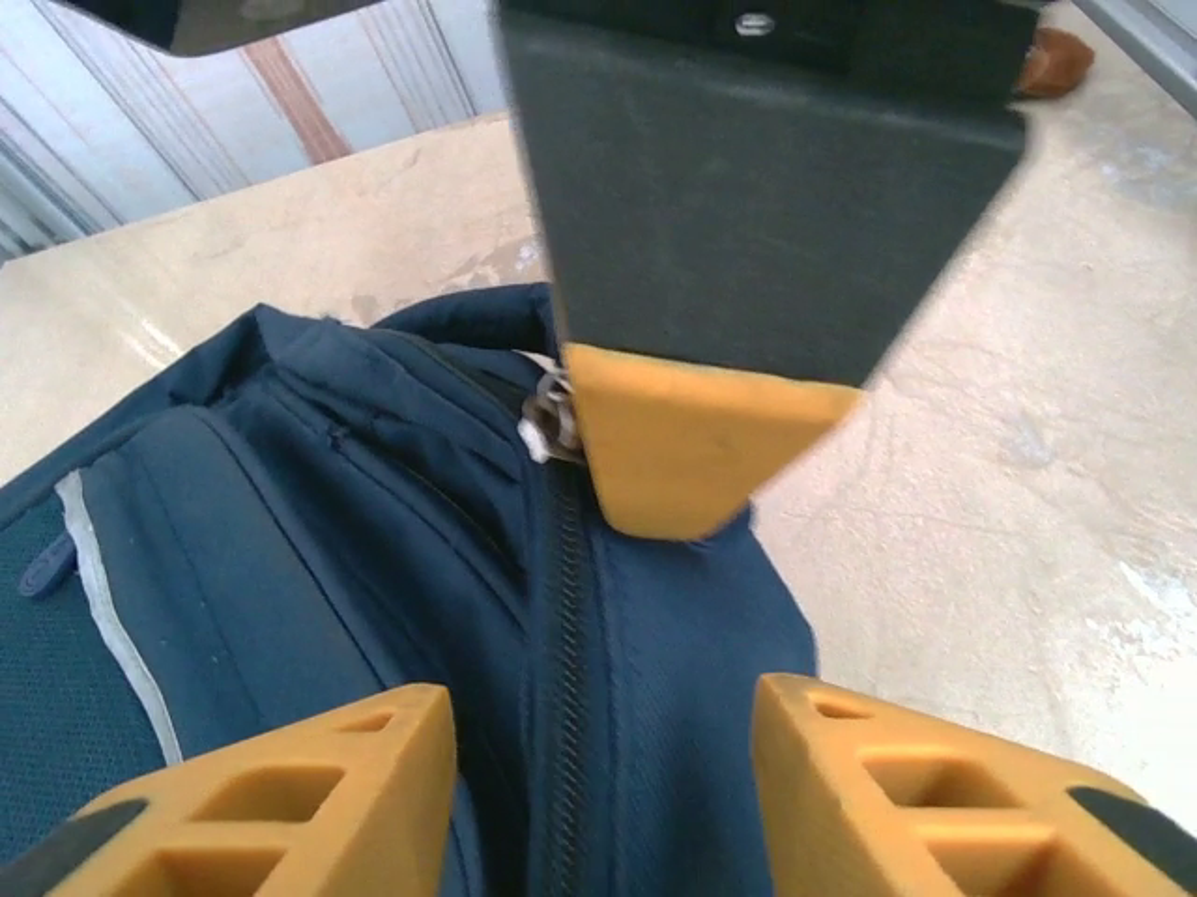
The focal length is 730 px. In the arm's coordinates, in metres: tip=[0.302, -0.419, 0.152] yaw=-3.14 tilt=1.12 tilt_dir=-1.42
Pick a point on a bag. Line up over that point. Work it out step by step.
Bag: pixel (313, 522)
Spot straight below the gripper: (605, 717)
Error right in the picture: about -0.075 m
Error up in the picture: about 0.055 m
Picture right, in the arm's axes = (cos(yaw), sin(yaw)) = (cos(-3.14), sin(-3.14)) = (-1.000, -0.002)
Picture up, in the arm's axes = (-sin(yaw), cos(yaw)) = (0.002, -1.000)
Move = error right * picture right + error up * picture up = -0.075 * (-1.000, -0.002) + 0.055 * (0.002, -1.000) = (0.075, -0.055) m
New position = tip + move = (0.302, -0.419) + (0.075, -0.055) = (0.377, -0.474) m
Distance to move = sqrt(0.075^2 + (-0.055)^2) = 0.093 m
Lined up before moving (within 0.02 m)? 0.093 >= 0.02, so no
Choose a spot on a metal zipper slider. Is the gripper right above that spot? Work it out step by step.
Metal zipper slider: pixel (550, 434)
Spot straight below the gripper: (605, 717)
Error right in the picture: about -0.004 m
Error up in the picture: about 0.038 m
Picture right, in the arm's axes = (cos(yaw), sin(yaw)) = (cos(-3.14), sin(-3.14)) = (-1.000, -0.002)
Picture up, in the arm's axes = (-sin(yaw), cos(yaw)) = (0.002, -1.000)
Move = error right * picture right + error up * picture up = -0.004 * (-1.000, -0.002) + 0.038 * (0.002, -1.000) = (0.004, -0.038) m
New position = tip + move = (0.302, -0.419) + (0.004, -0.038) = (0.306, -0.457) m
Distance to move = sqrt(0.004^2 + (-0.038)^2) = 0.038 m
Lined up (within 0.02 m)? 0.038 >= 0.02, so no
